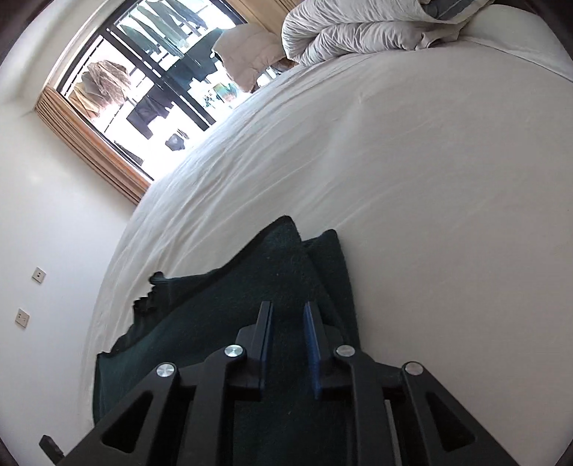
Determine whether the spot at 314,129 is positioned farther from the camera than the spot at 347,364. (Y/N)
Y
From this vantage point, how far off is the spot at 111,134? Give it in millimeters.
2233
Identify whichever of the spot at 249,220 and the spot at 131,273 lies farther from the camera.
spot at 131,273
Estimate the distance between the camera and the spot at 336,234. Give it in millimeters.
169
How far is the spot at 231,313 from me, looking through this camera? Give it in millimeters.
166
Length of the straight line joining the spot at 131,273 and the spot at 111,134? Give it in millimeters.
3055
